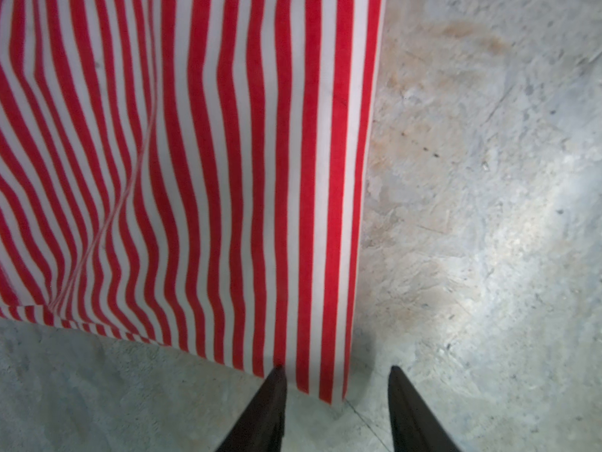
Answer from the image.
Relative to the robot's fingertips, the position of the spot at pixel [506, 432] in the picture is lower.
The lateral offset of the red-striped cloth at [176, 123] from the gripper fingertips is 63 millimeters left.
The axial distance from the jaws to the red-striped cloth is 49 millimeters.
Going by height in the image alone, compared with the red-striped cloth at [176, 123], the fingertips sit lower.
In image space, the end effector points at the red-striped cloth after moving up.
